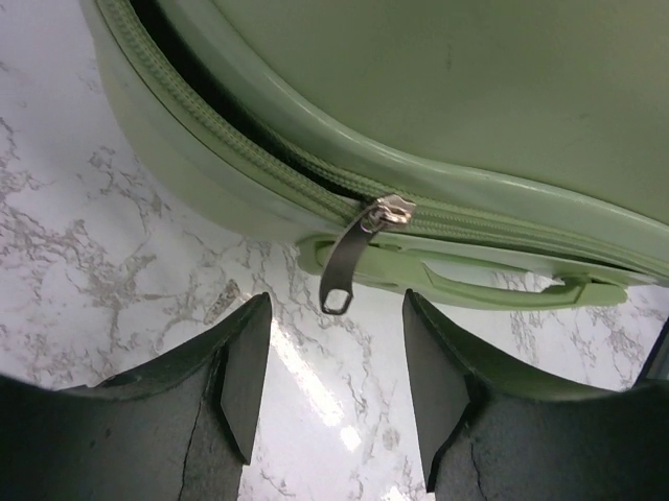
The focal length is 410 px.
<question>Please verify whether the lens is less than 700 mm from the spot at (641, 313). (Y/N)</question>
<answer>Y.</answer>
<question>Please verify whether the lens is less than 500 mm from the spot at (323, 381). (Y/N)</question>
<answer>Y.</answer>
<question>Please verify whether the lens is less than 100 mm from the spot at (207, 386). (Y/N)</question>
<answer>Y.</answer>
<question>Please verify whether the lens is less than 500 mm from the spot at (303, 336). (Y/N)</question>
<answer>Y.</answer>
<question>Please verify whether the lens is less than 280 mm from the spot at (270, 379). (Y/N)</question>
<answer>Y.</answer>
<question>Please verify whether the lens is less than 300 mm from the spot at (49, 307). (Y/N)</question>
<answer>Y.</answer>
